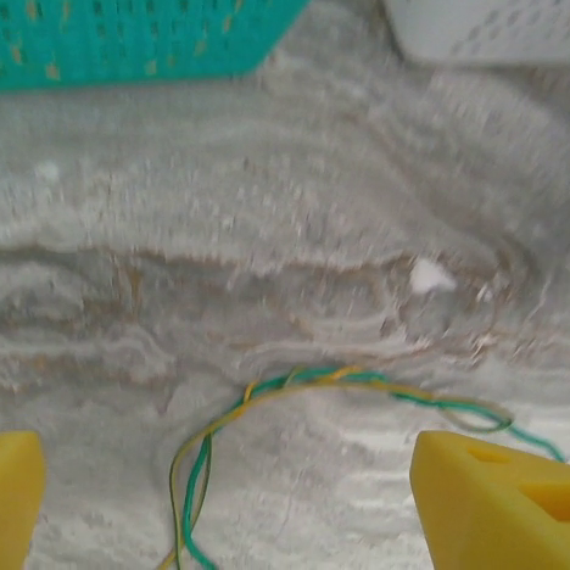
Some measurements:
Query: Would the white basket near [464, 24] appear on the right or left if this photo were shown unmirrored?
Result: Right
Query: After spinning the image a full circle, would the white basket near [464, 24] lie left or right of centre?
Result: Right
